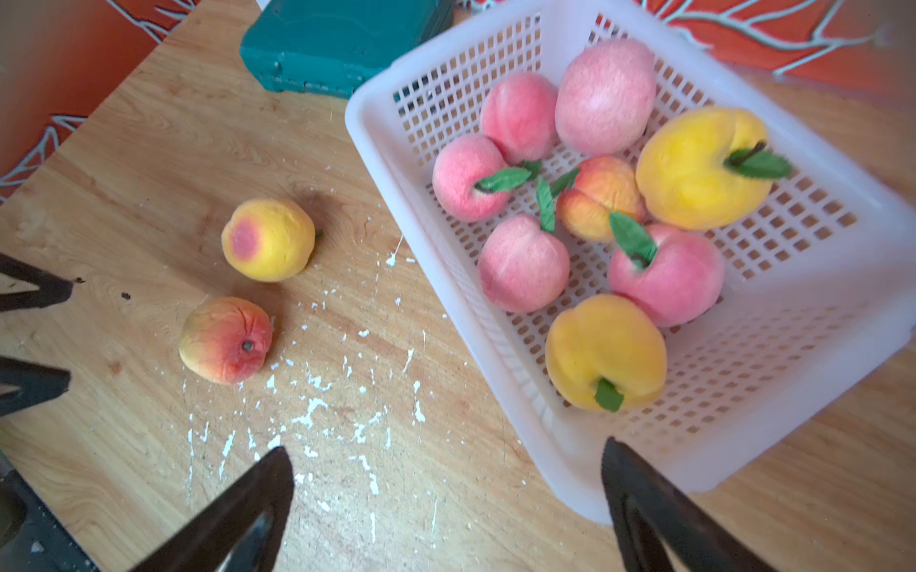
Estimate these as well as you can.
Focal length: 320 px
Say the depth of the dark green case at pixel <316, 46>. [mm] 393 mm
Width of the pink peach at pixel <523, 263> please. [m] 0.069 m
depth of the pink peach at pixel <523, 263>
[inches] 9.6 in
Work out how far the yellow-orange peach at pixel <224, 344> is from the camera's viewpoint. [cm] 26.9 cm
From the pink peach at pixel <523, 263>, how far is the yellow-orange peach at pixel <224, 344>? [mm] 254 mm
